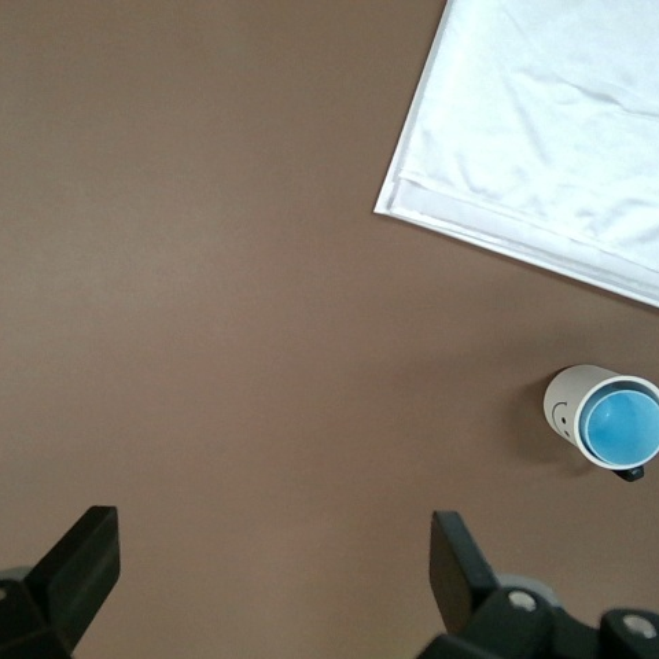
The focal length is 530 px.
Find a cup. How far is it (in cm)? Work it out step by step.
Position in the image: (614, 415)
Edge pixels: (594, 463), (617, 373)
Apparent size = √((617 - 594)² + (463 - 373)²) = 93 px
Actual size ≈ 9.2 cm
Depth = focal length × actual size / apparent size = 530 × 9.2 / 93 = 52.4 cm
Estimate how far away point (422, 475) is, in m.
0.62
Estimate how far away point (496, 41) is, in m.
0.55
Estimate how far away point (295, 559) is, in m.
0.63
